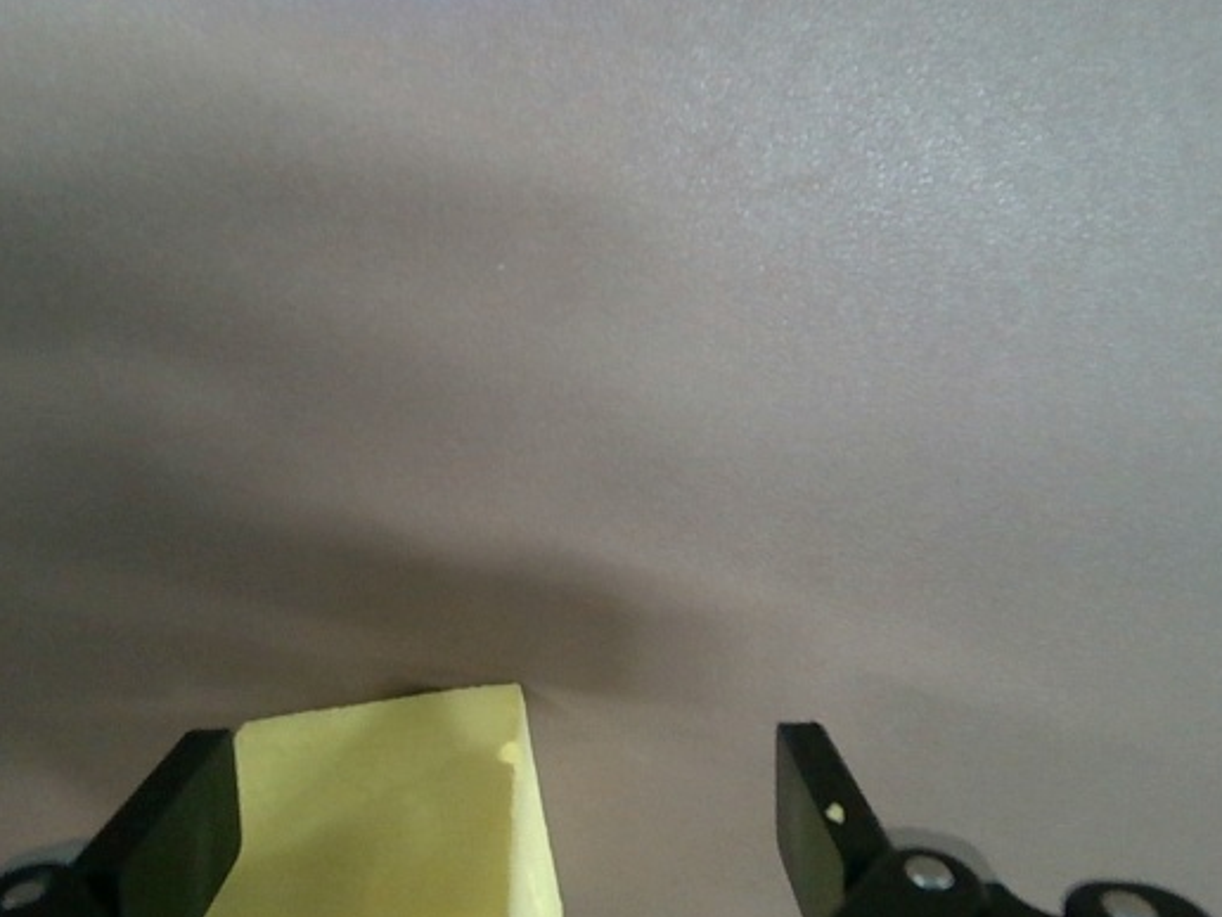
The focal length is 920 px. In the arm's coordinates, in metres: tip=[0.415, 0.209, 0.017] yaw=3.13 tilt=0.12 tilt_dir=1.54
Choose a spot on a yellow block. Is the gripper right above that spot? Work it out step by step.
Yellow block: at (399, 851)
Where the gripper would land: (508, 737)
Error right in the picture: about -0.015 m
Error up in the picture: about -0.002 m
Picture right, in the arm's axes = (cos(yaw), sin(yaw)) = (cos(3.13), sin(3.13)) = (-1.000, 0.012)
Picture up, in the arm's axes = (-sin(yaw), cos(yaw)) = (-0.012, -1.000)
Move = error right * picture right + error up * picture up = -0.015 * (-1.000, 0.012) + (-0.002) * (-0.012, -1.000) = (0.015, 0.002) m
Target = tip + move = (0.415, 0.209) + (0.015, 0.002) = (0.430, 0.211) m
Length of the move = sqrt(0.015^2 + 0.002^2) = 0.015 m
Lined up (within 0.02 m)? 0.015 < 0.02, so yes
